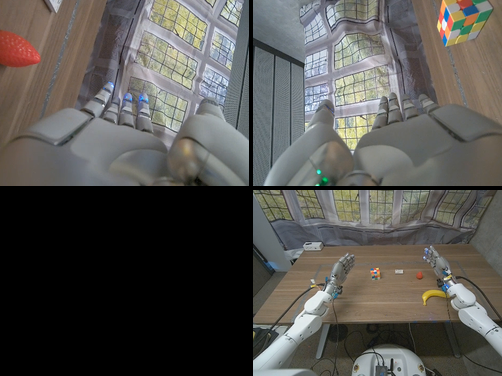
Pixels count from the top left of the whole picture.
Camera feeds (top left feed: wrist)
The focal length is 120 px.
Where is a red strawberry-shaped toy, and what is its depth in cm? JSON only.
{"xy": [12, 49], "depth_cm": 14.8}
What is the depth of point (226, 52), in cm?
75.3
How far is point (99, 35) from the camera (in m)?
0.597
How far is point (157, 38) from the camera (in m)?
0.596
